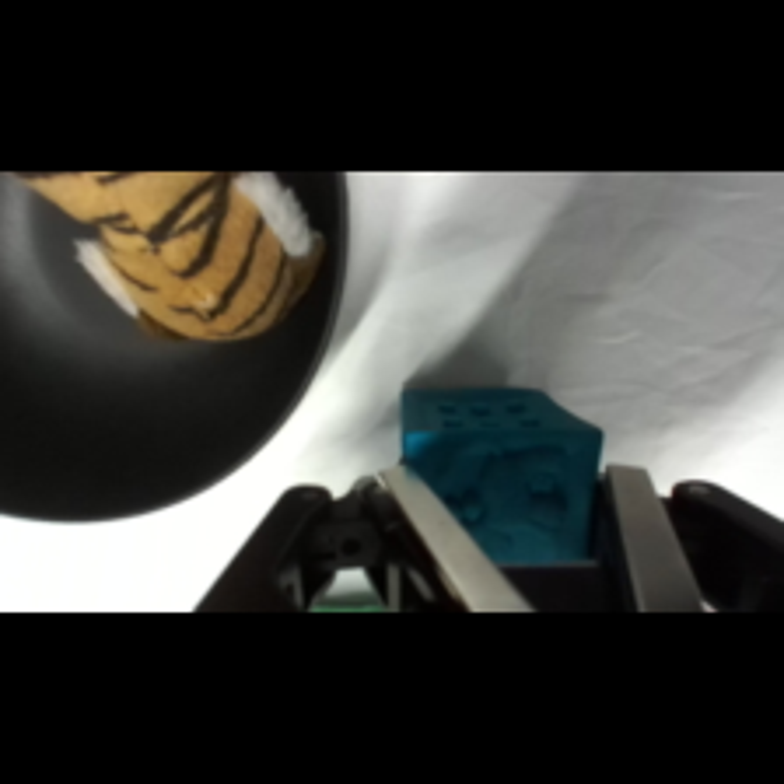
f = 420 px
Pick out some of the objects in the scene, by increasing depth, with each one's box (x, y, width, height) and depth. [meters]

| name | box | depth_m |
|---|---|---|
| tiger plush toy | [18, 172, 308, 171] | 0.109 |
| black bowl | [0, 172, 346, 350] | 0.160 |

